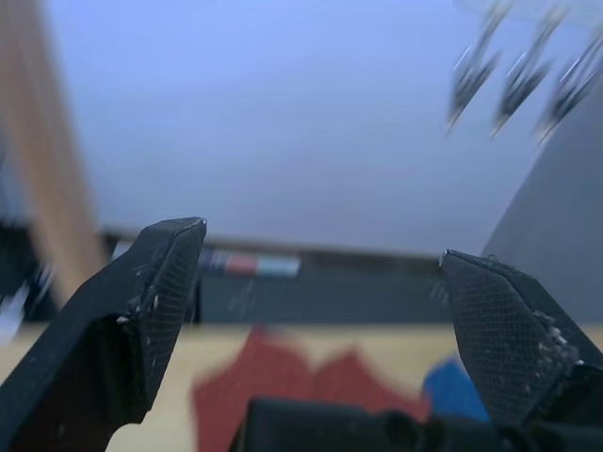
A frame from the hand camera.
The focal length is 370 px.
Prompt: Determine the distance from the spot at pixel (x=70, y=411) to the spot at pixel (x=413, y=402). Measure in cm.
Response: 29.9 cm

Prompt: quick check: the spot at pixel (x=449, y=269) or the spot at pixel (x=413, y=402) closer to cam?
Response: The spot at pixel (x=449, y=269)

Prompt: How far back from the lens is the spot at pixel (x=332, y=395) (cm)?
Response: 30.6 cm

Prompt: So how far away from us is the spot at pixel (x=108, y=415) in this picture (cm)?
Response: 6.5 cm

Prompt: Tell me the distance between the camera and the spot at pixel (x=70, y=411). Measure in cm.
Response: 6.0 cm

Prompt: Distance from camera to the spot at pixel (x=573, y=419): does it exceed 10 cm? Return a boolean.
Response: False

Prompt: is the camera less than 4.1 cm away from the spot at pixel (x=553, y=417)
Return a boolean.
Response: False

